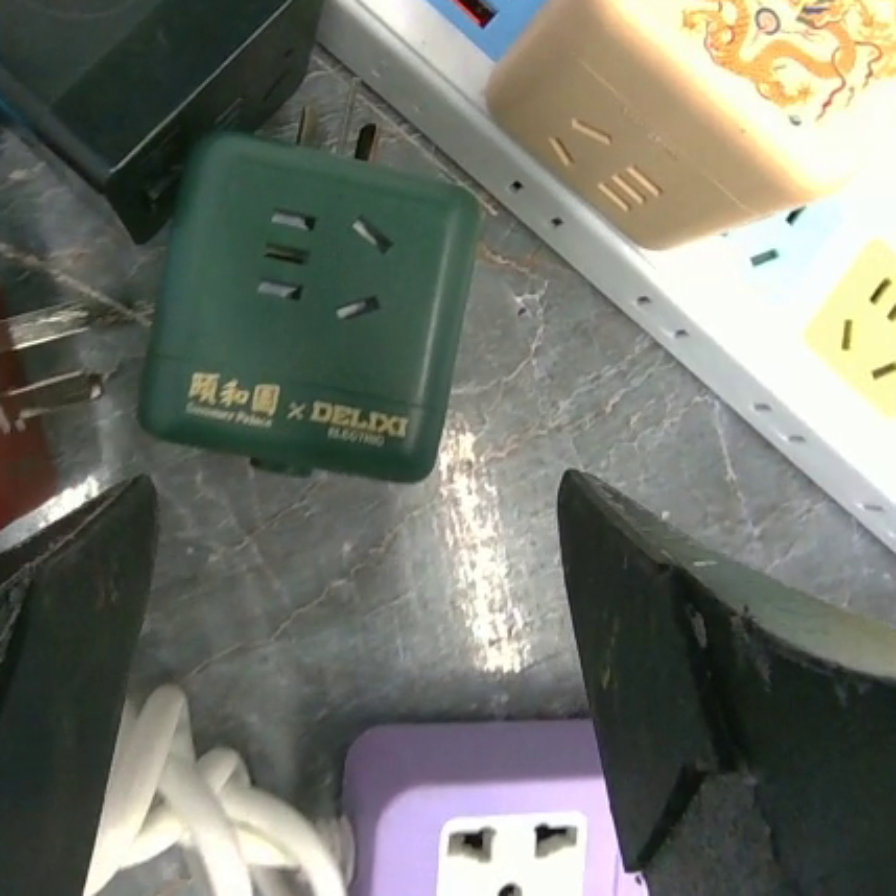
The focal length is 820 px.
the green cube at [310, 301] measured width (centimetres)	5.5
distance from camera to the beige cube at [732, 40] (centimetres)	12.7
the green cube at [310, 301] observed depth (centimetres)	14.6
